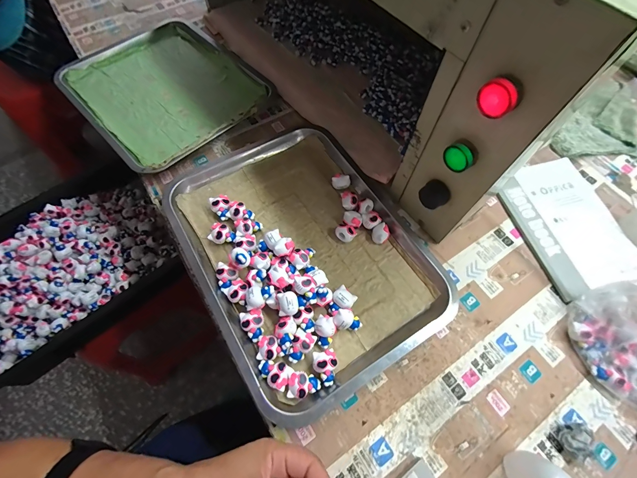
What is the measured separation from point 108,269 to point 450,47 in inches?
24.39

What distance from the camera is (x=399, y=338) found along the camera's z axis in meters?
0.340

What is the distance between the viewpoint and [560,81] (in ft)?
0.657

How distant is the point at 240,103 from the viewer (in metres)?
0.513

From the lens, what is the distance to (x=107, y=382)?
36.79 inches

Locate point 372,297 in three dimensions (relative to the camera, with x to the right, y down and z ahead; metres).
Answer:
(0.067, 0.072, 0.371)

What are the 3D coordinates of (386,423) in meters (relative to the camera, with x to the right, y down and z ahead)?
(0.071, 0.194, 0.317)

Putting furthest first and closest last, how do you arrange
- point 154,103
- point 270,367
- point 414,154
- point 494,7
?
point 154,103
point 414,154
point 270,367
point 494,7

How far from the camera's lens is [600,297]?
35.5cm

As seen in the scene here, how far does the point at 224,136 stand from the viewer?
476mm

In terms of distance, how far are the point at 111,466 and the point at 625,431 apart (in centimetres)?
50.8

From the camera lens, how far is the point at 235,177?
43.9 centimetres

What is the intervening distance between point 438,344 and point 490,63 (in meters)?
0.286

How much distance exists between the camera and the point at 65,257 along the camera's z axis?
55.0cm

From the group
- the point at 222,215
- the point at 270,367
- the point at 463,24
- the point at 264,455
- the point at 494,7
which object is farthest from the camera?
the point at 222,215

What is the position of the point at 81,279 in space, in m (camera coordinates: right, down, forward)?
(-0.426, 0.072, 0.543)

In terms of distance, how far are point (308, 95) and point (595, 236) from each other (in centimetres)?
47.6

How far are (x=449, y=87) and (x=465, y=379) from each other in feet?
1.002

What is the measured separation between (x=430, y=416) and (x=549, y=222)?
1.008ft

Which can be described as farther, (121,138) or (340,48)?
(340,48)

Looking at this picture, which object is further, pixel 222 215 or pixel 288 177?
pixel 288 177

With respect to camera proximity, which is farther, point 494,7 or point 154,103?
point 154,103

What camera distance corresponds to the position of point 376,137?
0.471 meters
